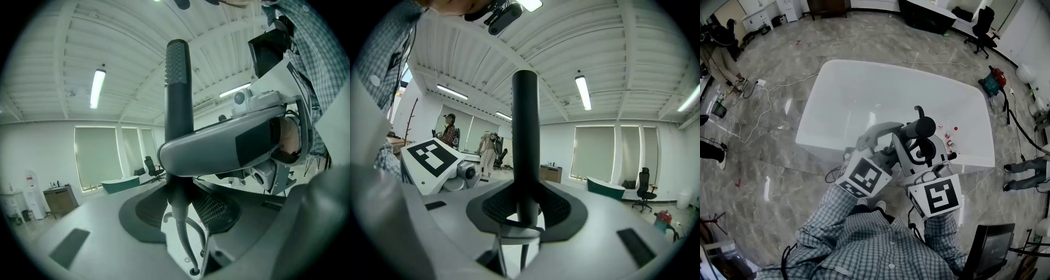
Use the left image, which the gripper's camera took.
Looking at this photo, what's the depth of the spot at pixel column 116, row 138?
The spot at pixel column 116, row 138 sits about 3.063 meters away.
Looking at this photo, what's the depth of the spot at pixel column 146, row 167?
The spot at pixel column 146, row 167 sits about 3.728 meters away.
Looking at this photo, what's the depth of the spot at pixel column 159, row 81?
The spot at pixel column 159, row 81 sits about 2.000 meters away.
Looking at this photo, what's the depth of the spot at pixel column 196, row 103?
The spot at pixel column 196, row 103 sits about 3.625 meters away.
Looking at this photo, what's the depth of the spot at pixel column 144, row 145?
The spot at pixel column 144, row 145 sits about 4.035 meters away.
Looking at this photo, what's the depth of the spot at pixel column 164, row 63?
The spot at pixel column 164, row 63 sits about 1.419 meters away.
